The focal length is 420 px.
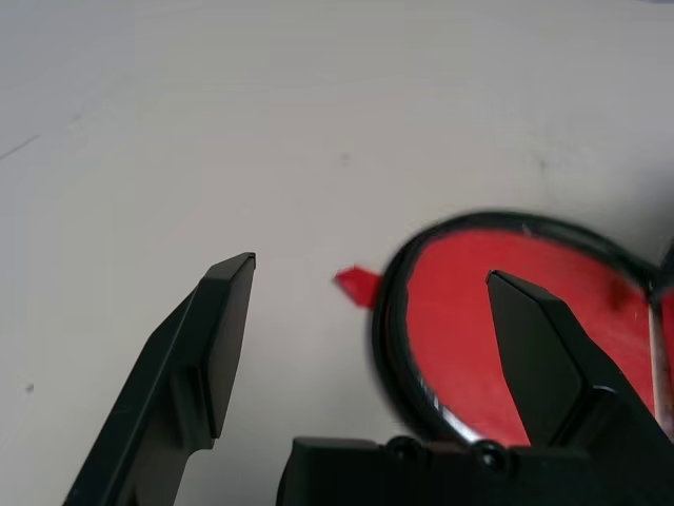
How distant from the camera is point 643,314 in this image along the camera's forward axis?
254 mm

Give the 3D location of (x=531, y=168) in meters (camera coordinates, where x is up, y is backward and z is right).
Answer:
(0.069, -0.328, 0.154)

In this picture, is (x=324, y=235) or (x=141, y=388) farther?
(x=324, y=235)

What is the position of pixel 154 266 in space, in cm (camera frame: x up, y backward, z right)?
(-0.7, -25.5, -11.2)

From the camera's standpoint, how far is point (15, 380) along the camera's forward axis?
0.21 metres

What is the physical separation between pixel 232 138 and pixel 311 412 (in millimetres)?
212

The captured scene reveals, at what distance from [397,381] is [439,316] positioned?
48 millimetres

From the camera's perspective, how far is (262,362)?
23.2 centimetres

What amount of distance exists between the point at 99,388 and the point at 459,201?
254 millimetres

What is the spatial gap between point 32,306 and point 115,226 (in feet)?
0.21

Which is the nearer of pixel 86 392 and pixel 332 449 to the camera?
pixel 332 449

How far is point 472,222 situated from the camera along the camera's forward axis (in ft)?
0.95

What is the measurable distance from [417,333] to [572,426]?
161 mm

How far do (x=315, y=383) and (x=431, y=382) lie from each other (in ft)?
0.21

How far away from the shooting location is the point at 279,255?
268 millimetres

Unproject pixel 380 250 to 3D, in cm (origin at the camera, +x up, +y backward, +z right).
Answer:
(0.3, -27.4, 2.9)

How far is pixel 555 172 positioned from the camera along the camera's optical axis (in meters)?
0.33

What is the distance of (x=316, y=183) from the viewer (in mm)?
303

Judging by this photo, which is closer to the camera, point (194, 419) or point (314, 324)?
point (194, 419)

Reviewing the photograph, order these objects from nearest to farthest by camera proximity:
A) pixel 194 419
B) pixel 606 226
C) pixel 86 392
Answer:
pixel 194 419, pixel 86 392, pixel 606 226

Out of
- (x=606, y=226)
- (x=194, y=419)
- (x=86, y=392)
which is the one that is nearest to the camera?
(x=194, y=419)

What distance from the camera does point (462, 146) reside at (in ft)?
1.10

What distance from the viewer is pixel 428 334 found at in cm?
24.3
